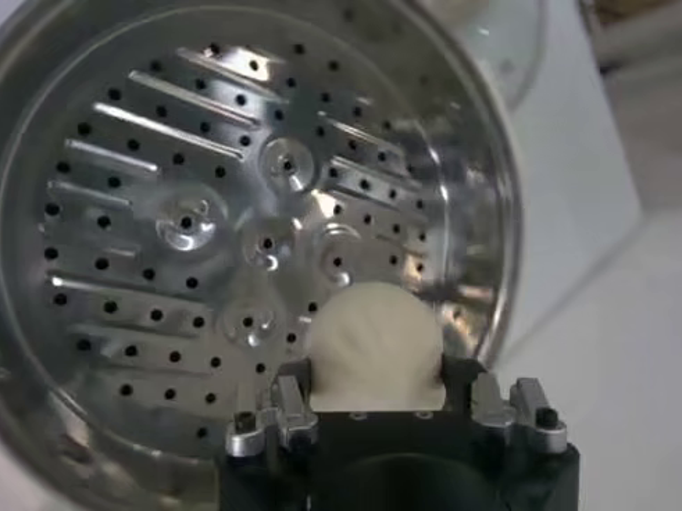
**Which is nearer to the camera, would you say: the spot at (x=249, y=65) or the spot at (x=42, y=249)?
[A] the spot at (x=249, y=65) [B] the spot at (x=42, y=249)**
B

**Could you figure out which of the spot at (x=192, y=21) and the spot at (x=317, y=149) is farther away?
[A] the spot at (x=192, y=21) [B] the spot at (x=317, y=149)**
B

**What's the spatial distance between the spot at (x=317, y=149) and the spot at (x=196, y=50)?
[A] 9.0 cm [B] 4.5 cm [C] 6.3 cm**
A

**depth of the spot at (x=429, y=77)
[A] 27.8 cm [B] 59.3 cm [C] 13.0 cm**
A

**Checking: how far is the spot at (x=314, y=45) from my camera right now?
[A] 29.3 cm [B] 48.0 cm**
A

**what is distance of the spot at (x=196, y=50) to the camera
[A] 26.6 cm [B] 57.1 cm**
A

